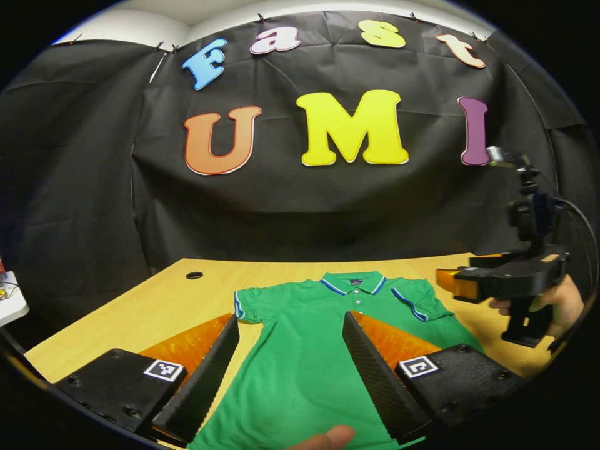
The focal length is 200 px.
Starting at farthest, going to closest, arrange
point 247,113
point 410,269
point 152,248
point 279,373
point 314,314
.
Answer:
point 152,248
point 247,113
point 410,269
point 314,314
point 279,373

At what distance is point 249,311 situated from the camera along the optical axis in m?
0.363

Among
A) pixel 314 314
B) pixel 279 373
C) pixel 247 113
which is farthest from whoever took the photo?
pixel 247 113

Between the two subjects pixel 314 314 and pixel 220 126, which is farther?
pixel 220 126

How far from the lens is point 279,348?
0.266 m

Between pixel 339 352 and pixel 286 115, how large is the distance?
740 mm

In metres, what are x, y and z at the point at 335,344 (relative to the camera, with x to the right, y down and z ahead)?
(0.060, 0.219, 0.267)

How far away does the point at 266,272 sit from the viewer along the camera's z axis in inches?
22.49

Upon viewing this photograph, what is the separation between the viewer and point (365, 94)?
493 mm

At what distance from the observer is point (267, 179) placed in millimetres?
632

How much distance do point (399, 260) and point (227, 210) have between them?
611 mm

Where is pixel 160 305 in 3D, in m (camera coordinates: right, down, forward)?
(-0.333, 0.219, 0.357)

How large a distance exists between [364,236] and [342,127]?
1.328 feet

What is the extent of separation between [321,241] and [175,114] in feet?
2.733

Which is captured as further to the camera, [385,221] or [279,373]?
[385,221]

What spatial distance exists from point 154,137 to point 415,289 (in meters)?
1.086

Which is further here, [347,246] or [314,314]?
[347,246]

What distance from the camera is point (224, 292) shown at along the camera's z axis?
17.67 inches

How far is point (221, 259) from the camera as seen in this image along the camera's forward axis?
718 mm

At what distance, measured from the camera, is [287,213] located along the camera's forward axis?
646 mm

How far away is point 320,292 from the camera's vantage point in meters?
0.444

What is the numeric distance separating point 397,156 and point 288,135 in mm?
358

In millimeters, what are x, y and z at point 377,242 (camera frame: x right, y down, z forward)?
(257, 64, 629)
